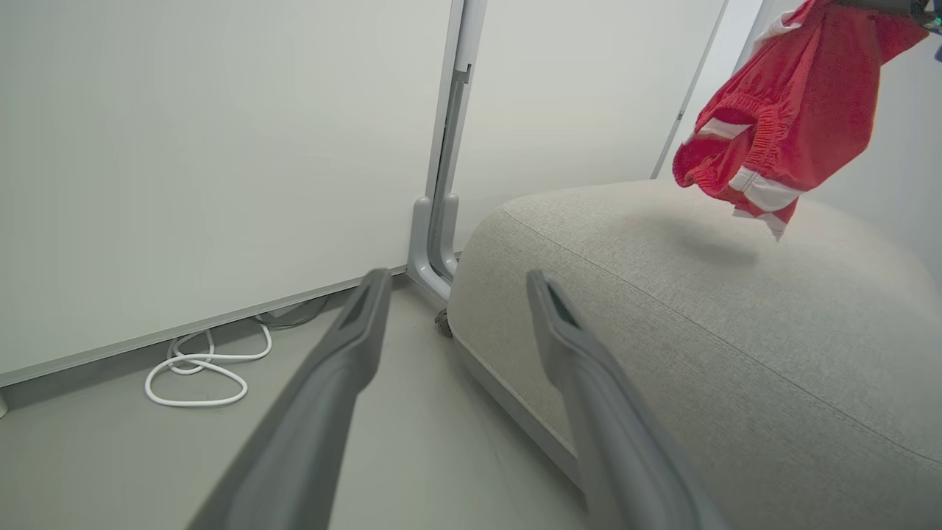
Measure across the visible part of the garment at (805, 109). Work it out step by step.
True size ≈ 13.2 cm
Edges: (746, 63), (860, 152)
Size in pixels = √((860 - 746)² + (152 - 63)²) = 145 px
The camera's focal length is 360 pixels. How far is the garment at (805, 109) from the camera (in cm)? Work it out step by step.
Depth = focal length · true size / size in pixels = 360 · 13.2 / 145 = 32.8 cm
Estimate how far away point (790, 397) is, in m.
0.275
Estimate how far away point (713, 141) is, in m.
0.393
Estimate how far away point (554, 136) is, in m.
0.935
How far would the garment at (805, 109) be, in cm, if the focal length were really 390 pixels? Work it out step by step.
Depth = focal length · true size / size in pixels = 390 · 13.2 / 145 = 35.5 cm
